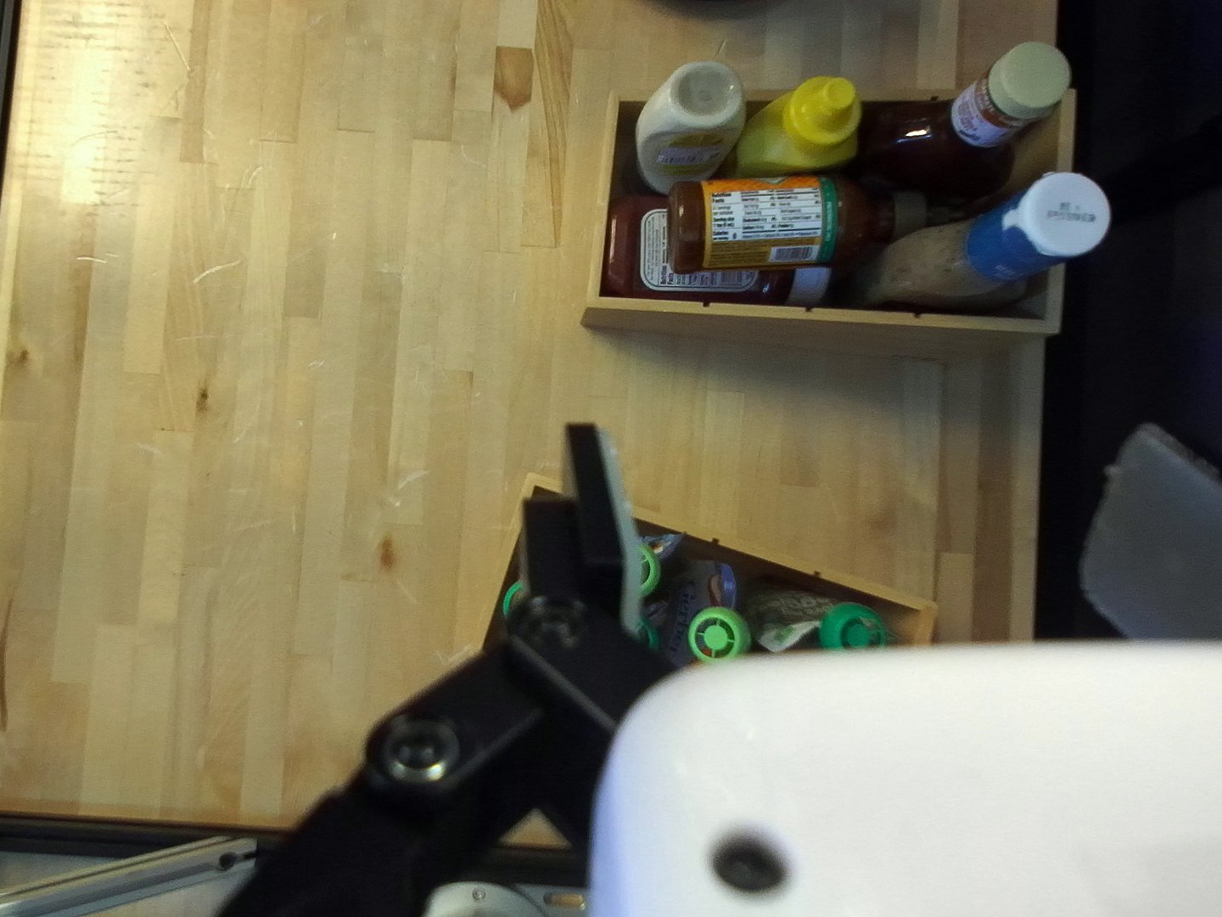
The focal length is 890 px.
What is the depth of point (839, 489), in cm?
63.6
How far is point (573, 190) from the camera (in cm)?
65.0
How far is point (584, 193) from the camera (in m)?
0.65
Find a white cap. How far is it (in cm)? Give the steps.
Pixel: (1062, 211)
Opposite edges: (1028, 188), (1099, 242)
Size in pixels = sqrt((1099 - 1028)**2 + (242 - 188)**2) = 89 px
Real size ~ 4.4 cm
Distance = focal length * real size / size in pixels = 890 * 4.4 / 89 = 44.0 cm
